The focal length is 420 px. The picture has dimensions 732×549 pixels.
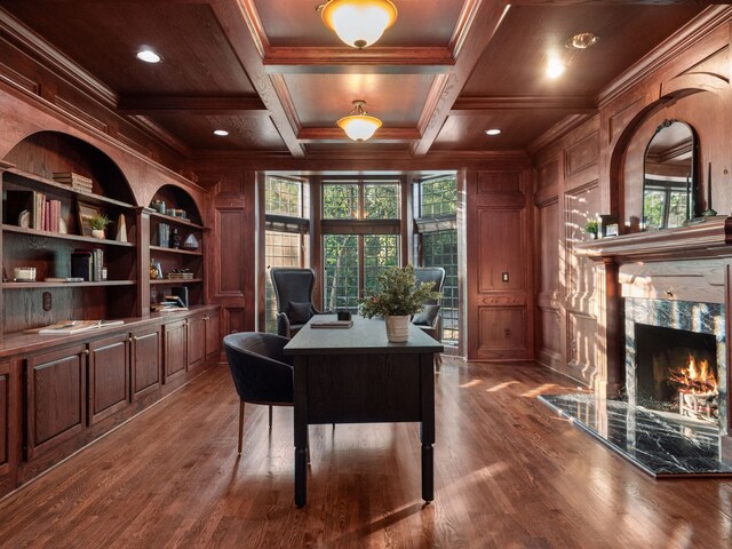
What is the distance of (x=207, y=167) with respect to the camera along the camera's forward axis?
5.86 meters

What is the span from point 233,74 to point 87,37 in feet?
3.47

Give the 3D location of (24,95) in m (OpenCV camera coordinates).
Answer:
(-2.12, -1.11, 2.62)

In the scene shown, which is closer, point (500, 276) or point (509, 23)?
point (509, 23)

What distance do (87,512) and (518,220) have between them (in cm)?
552

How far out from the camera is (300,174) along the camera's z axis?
6.10 meters

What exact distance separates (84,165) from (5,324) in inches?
61.0

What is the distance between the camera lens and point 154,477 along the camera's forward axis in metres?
2.50

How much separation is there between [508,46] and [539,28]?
27 cm

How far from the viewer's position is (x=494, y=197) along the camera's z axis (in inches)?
231

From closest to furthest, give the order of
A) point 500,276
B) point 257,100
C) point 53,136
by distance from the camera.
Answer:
point 53,136, point 257,100, point 500,276

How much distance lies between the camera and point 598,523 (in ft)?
6.59

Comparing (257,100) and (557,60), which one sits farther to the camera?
(257,100)

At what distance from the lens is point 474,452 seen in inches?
112

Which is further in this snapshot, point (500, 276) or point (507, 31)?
point (500, 276)

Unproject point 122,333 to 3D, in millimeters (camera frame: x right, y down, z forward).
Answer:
(-1942, 471, 3371)

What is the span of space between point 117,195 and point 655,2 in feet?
14.4

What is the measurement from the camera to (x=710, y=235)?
2.48 metres

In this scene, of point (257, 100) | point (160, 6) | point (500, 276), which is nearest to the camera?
point (160, 6)

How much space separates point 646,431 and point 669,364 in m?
0.85

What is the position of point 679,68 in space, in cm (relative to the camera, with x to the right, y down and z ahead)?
(235, -154, 316)

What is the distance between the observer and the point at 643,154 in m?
3.66

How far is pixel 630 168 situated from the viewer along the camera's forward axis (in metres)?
3.86
